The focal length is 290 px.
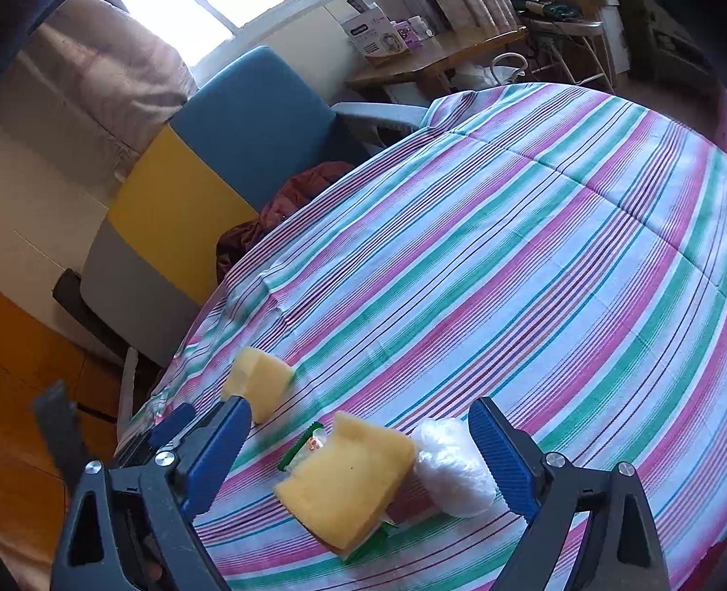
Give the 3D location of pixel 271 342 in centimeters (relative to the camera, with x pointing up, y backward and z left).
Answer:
(-5.4, -31.9, 10.8)

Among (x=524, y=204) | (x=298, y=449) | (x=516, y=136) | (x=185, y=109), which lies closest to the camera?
(x=298, y=449)

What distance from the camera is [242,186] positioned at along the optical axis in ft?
2.47

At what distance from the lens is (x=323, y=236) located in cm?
36.7

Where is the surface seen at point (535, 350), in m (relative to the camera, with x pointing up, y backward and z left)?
(-0.036, -0.168, -0.118)

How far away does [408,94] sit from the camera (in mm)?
939

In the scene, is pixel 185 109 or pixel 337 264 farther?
pixel 185 109

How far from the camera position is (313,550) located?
0.527 feet

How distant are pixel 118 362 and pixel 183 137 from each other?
1.30 meters

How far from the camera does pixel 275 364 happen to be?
0.25 meters

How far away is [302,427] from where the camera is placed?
0.776 feet

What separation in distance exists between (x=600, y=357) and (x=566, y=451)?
0.214ft

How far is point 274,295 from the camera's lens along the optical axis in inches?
13.82

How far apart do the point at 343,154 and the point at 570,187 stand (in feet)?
2.36

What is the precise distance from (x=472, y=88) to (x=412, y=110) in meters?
0.39

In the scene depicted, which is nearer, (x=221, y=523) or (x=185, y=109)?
(x=221, y=523)

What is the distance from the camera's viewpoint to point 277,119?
0.69m
